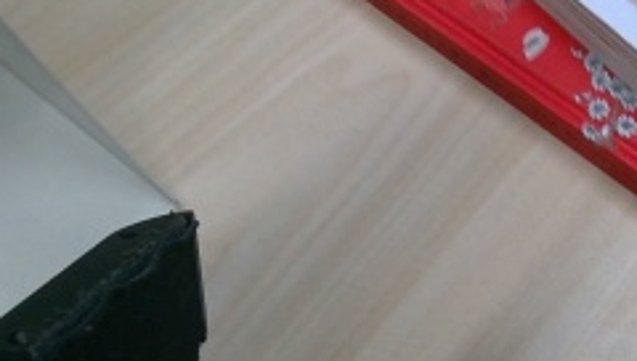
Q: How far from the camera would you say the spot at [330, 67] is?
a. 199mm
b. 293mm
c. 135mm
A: a.
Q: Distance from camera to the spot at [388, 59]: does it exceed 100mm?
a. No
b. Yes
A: b.
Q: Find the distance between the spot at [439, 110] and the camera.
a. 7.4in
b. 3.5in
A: a.
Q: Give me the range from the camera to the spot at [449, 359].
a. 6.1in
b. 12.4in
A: a.
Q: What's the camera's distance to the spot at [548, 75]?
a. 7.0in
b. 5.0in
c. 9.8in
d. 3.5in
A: a.
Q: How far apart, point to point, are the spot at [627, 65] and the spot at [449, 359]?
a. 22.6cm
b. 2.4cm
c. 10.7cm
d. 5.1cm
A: c.
